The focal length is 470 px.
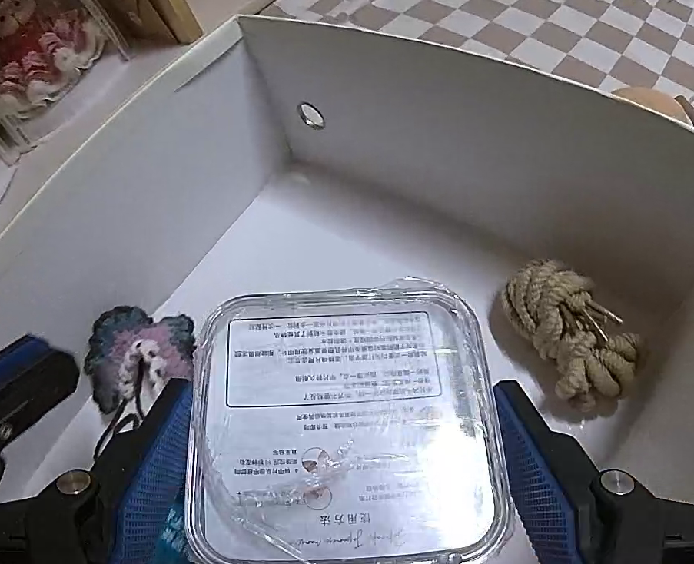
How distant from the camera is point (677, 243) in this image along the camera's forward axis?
161 mm

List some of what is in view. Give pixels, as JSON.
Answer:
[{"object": "clear square lidded container", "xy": [349, 428]}]

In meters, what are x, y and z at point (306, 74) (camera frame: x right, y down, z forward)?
(-0.022, -0.111, 0.236)

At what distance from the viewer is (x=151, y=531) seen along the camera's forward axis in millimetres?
78

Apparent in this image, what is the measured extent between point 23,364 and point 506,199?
0.702ft

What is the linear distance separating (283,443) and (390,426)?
0.025 metres

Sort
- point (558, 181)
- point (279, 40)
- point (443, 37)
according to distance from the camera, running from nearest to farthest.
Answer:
point (558, 181) → point (279, 40) → point (443, 37)

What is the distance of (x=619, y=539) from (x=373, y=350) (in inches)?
2.87

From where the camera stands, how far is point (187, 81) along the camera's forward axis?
0.723 feet

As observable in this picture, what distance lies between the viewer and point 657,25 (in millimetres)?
337

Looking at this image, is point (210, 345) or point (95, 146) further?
point (95, 146)

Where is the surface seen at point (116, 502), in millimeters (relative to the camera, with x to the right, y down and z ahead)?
(-40, 39, 69)

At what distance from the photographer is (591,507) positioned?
0.224 ft

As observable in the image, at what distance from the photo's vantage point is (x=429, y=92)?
0.639 ft

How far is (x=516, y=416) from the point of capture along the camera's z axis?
0.321 feet

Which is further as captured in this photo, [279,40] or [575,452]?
[279,40]

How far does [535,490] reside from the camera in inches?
3.24

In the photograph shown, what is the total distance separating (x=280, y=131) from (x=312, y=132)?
0.099 ft
